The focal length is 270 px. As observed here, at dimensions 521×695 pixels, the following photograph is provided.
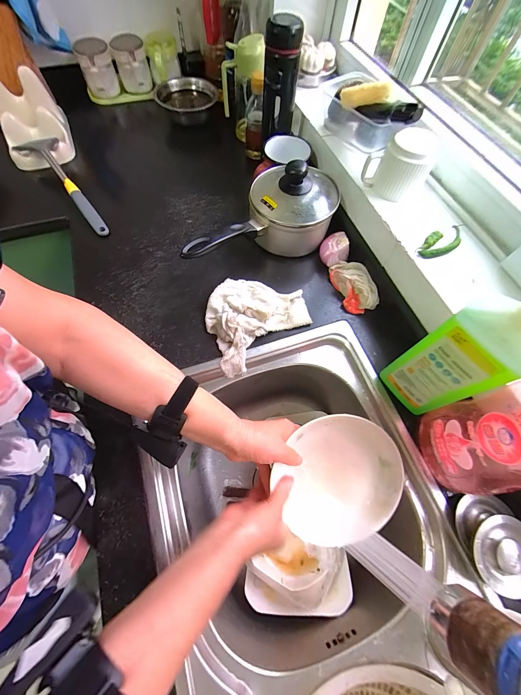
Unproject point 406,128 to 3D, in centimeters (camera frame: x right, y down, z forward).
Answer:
(23.4, -35.0, 43.3)

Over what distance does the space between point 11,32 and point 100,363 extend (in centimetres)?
85.7

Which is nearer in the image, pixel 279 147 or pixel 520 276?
pixel 520 276

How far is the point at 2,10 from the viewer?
0.568 metres

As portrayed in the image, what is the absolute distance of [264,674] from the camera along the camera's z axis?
30.9cm

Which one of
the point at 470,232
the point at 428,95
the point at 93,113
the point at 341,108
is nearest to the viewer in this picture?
the point at 470,232

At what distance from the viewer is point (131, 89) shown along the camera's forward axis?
2.485ft

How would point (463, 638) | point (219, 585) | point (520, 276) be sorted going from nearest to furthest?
point (463, 638) → point (219, 585) → point (520, 276)

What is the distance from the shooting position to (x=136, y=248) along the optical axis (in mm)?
546

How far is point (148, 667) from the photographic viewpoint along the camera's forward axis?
0.700 feet

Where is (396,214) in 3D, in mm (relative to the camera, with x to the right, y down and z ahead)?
(245, -238, 486)

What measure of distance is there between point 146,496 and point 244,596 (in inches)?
9.00

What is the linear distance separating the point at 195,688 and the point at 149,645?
13.7 cm

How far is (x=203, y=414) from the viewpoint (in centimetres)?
31.5

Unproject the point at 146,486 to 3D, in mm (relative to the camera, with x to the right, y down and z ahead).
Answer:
(-154, 187, 365)

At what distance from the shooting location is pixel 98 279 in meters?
0.517

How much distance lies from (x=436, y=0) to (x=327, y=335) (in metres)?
0.582

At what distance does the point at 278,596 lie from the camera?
0.411m

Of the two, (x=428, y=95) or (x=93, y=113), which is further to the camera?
(x=93, y=113)

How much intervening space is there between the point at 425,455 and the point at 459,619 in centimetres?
27.2

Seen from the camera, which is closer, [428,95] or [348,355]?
[348,355]

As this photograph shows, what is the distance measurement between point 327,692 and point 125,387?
40.4cm

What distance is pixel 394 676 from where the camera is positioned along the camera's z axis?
0.306m
